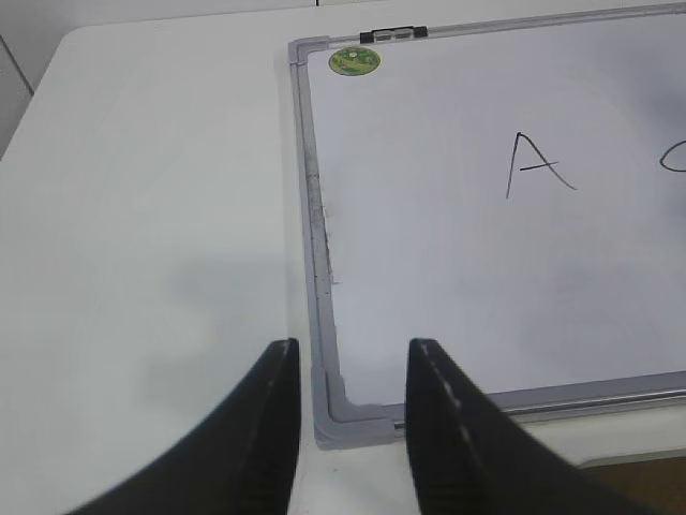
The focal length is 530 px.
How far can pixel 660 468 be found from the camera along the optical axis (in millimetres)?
304

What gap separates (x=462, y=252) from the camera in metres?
0.394

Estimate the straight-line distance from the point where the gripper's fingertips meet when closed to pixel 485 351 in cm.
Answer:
24.1

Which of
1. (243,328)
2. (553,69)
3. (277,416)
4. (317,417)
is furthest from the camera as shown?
(553,69)

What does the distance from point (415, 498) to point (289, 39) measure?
0.506m

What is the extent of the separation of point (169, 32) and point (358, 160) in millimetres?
334

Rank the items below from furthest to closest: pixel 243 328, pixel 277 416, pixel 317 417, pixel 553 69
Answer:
1. pixel 553 69
2. pixel 243 328
3. pixel 317 417
4. pixel 277 416

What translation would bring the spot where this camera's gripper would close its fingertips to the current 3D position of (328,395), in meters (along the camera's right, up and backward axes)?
(-0.011, -0.064, -0.204)

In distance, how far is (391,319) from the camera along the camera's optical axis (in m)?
0.360

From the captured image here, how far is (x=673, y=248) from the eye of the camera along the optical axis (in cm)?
38.7

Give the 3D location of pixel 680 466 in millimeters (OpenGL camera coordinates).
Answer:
(193, -130, -304)

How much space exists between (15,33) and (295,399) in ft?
2.448

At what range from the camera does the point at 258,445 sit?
7.7 centimetres

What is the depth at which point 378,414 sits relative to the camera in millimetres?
314

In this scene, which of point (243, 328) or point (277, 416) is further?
point (243, 328)

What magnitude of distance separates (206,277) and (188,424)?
0.368ft

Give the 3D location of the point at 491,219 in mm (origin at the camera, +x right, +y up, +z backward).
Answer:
(116, 16, -413)

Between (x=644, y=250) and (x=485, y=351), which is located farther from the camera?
(x=644, y=250)

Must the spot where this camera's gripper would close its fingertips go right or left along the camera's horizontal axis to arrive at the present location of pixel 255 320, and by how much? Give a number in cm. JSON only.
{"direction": "left", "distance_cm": 6.4}

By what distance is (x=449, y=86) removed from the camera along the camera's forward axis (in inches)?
20.90

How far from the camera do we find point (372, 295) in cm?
37.4

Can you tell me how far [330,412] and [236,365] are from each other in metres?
0.075

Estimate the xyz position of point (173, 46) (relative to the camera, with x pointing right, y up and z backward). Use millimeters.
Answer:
(-198, 225, -619)

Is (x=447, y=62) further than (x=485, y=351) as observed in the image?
Yes

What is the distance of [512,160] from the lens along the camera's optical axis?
455mm

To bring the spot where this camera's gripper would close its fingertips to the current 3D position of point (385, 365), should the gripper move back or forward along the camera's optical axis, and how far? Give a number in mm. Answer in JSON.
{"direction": "forward", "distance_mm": 218}

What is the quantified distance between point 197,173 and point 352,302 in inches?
7.93
